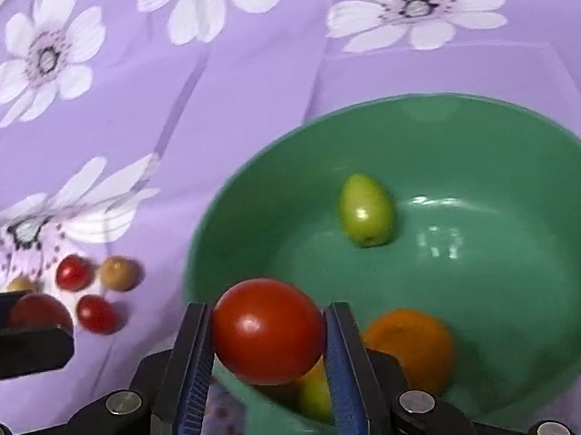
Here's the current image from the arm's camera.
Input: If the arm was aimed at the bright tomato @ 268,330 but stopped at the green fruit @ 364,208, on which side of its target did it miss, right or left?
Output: right
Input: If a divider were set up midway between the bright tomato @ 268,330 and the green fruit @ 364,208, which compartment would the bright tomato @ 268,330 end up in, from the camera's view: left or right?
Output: left
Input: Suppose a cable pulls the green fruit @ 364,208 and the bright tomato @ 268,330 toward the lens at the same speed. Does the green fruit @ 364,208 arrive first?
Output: no
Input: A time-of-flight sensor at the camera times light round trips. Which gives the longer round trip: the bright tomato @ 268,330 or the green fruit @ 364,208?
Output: the green fruit
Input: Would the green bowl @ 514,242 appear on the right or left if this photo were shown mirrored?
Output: left
